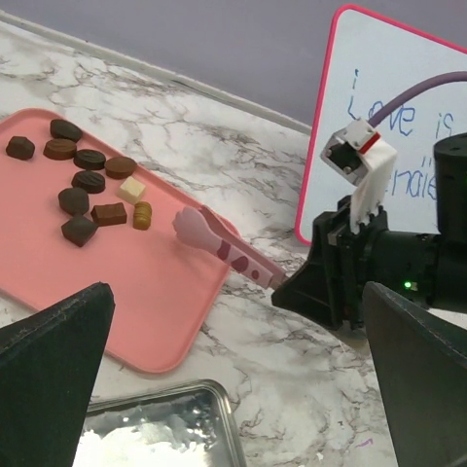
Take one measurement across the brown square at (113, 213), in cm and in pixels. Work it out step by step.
Actual size ≈ 3.4 cm
Edge pixels: (92, 216), (125, 212)
Apparent size = sqrt((125 - 92)^2 + (216 - 212)^2) = 33 px
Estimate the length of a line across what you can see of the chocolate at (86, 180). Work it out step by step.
Actual size ≈ 3.5 cm
Edge pixels: (73, 176), (104, 186)
Apparent size = sqrt((104 - 73)^2 + (186 - 176)^2) = 33 px
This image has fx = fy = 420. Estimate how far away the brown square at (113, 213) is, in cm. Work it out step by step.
Distance = focal length * actual size / apparent size = 420 * 3.4 / 33 = 43.3 cm
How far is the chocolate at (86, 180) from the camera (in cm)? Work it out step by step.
Distance = focal length * actual size / apparent size = 420 * 3.5 / 33 = 44.5 cm
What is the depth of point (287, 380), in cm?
45.7
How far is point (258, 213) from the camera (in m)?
0.585
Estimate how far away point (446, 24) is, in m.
0.652
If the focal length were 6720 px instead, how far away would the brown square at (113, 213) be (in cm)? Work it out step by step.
Distance = focal length * actual size / apparent size = 6720 * 3.4 / 33 = 692.4 cm
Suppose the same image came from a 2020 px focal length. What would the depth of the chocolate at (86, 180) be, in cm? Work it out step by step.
Distance = focal length * actual size / apparent size = 2020 * 3.5 / 33 = 214.2 cm
